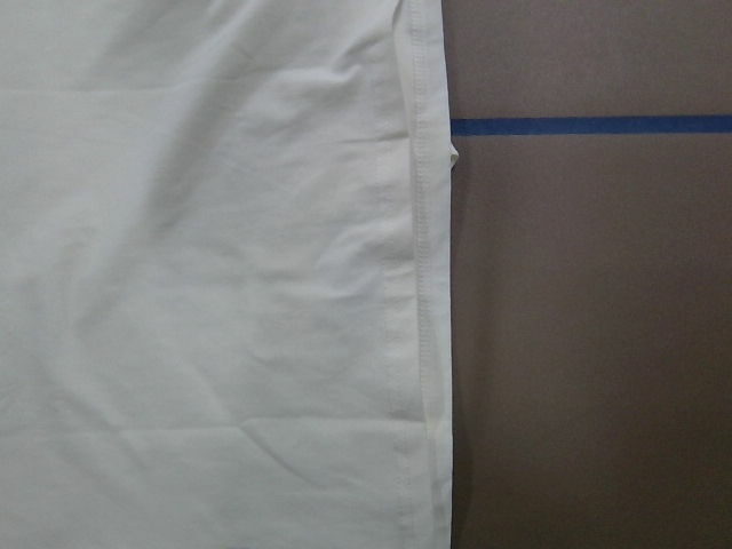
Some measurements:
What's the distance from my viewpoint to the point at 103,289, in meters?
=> It's 0.329m away.
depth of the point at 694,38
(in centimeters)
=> Estimated at 29.7cm.
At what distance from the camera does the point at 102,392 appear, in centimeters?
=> It's about 32.8cm away.
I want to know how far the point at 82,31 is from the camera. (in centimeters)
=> It's roughly 33.5cm from the lens.
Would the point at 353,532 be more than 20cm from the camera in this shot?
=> yes
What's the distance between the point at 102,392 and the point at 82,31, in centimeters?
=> About 22.9cm.
